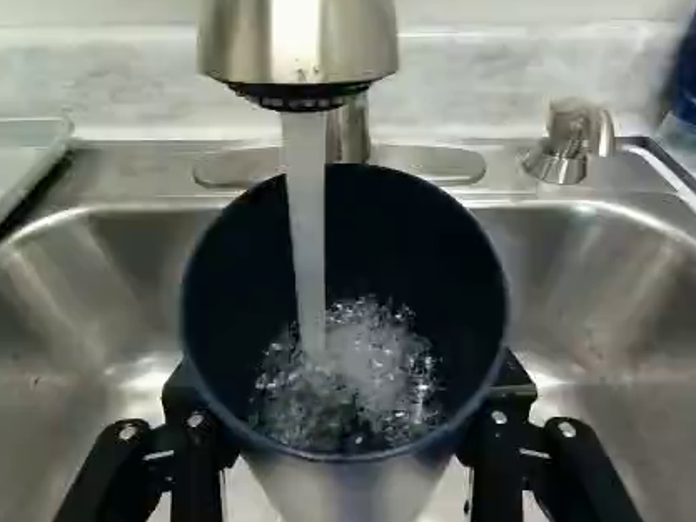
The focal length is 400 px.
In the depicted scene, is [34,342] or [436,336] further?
[34,342]

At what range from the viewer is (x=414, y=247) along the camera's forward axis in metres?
0.146

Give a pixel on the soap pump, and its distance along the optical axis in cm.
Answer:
[566, 140], 33.0 cm

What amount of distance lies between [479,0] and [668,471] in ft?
1.397

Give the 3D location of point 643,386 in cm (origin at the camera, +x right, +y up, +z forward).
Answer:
(25.0, -10.6, 34.1)

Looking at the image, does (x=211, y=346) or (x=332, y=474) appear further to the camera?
(x=211, y=346)

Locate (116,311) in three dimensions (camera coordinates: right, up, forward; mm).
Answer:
(-226, -49, 387)

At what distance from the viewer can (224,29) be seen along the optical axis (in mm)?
90

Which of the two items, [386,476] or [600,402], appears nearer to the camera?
[386,476]

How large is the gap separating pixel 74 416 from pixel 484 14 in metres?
0.525

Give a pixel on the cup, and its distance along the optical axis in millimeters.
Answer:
(351, 506), 107 millimeters

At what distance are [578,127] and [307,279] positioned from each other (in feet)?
0.943

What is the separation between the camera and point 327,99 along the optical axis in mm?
93

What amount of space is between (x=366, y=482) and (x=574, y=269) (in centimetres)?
33.0

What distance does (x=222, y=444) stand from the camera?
0.126 meters

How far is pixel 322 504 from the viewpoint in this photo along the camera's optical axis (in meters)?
0.107

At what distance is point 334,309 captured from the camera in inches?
6.63

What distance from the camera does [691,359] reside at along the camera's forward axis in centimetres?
29.9

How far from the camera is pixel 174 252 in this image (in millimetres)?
358
